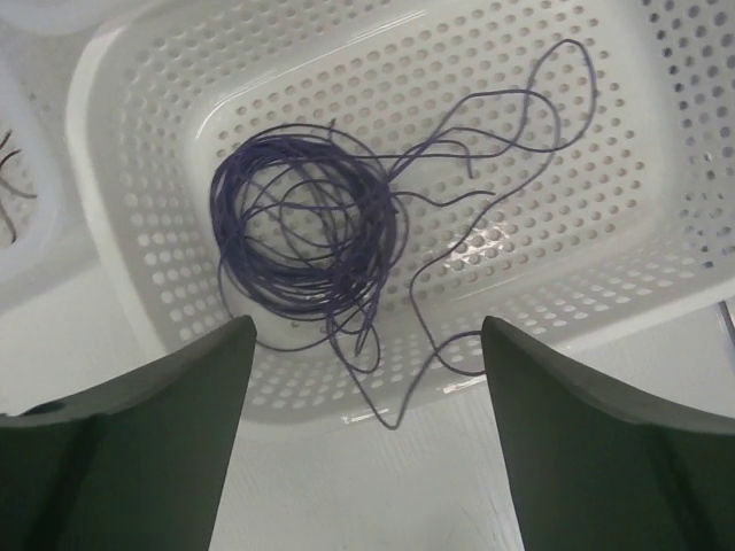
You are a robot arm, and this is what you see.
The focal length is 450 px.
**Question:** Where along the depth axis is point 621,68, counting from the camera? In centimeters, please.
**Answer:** Approximately 28.4 cm.

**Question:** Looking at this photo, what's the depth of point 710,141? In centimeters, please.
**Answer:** About 25.7 cm.

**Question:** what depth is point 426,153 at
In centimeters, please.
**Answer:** It's roughly 29.8 cm from the lens.

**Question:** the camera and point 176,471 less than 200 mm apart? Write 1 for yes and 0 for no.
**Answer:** 1

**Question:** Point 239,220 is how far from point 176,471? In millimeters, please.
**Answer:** My estimate is 232 mm.

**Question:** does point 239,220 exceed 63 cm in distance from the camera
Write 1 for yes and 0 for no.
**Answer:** 0

